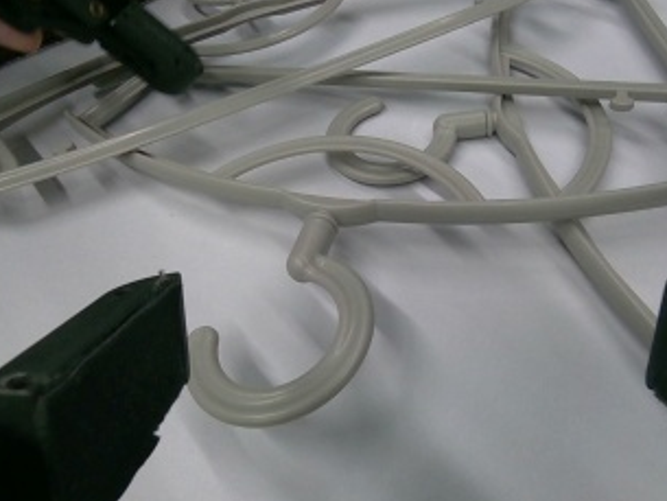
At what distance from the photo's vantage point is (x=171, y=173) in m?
0.240

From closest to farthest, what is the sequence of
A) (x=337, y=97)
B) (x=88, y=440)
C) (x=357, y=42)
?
1. (x=88, y=440)
2. (x=337, y=97)
3. (x=357, y=42)

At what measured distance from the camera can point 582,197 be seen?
0.619ft

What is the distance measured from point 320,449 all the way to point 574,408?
0.285ft

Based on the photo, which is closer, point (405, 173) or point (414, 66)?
point (405, 173)

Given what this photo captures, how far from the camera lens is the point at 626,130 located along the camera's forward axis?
225mm

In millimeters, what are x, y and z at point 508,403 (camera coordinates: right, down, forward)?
(60, 53, 159)

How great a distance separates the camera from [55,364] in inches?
2.49

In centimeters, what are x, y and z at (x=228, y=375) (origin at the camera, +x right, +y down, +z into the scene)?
(-3.8, 4.6, 17.9)

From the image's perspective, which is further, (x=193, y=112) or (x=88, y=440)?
(x=193, y=112)

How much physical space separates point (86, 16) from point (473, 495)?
9.42 inches

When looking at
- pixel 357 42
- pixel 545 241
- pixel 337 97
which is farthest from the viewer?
pixel 357 42

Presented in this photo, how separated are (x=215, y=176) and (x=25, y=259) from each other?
93 millimetres

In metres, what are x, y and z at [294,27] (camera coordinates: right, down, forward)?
(-0.025, -0.143, 0.308)

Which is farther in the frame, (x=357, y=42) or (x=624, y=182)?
(x=357, y=42)

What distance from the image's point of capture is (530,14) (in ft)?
0.963

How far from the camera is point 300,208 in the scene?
0.703 ft

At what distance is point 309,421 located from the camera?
0.542ft

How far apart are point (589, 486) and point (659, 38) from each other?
0.247 meters

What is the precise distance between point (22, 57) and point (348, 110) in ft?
0.733

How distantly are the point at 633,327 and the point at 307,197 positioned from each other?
141 millimetres

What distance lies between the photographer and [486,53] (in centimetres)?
27.4

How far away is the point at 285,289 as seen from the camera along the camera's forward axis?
0.649ft
